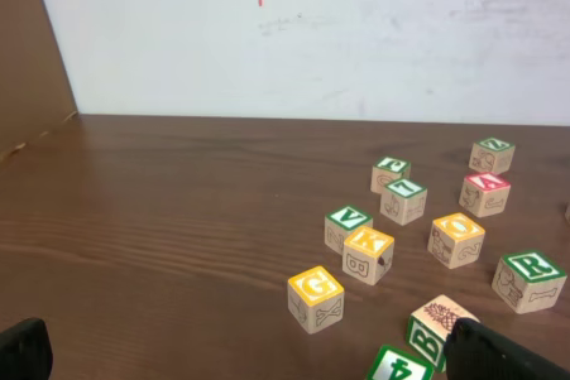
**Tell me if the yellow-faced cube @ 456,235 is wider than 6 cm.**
No

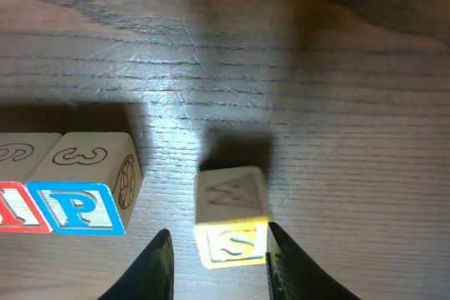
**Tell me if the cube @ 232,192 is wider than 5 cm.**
No

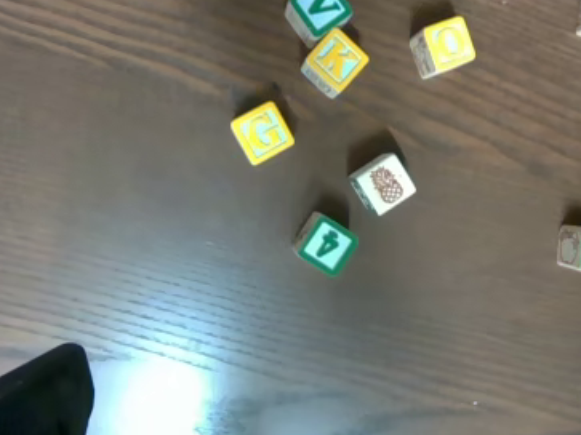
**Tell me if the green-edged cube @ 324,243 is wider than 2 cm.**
Yes

